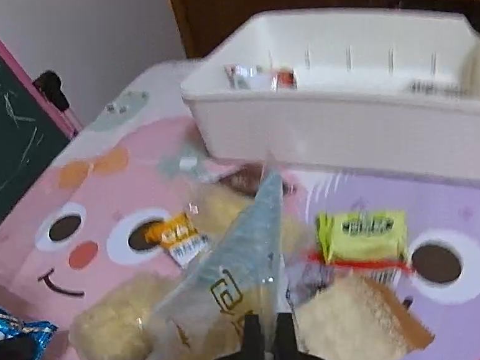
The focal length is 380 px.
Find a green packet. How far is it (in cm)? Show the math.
Location: (363, 235)
Edge pixels: (318, 238), (406, 234)
Size in the image = √((406 − 318)² + (238 − 234)²) = 88 px
Actual size ≈ 6.6 cm
Depth = focal length × actual size / size in the image = 380 × 6.6 / 88 = 28.5 cm
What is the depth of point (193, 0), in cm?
144.4
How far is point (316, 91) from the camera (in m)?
0.288
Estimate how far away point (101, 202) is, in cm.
38.1
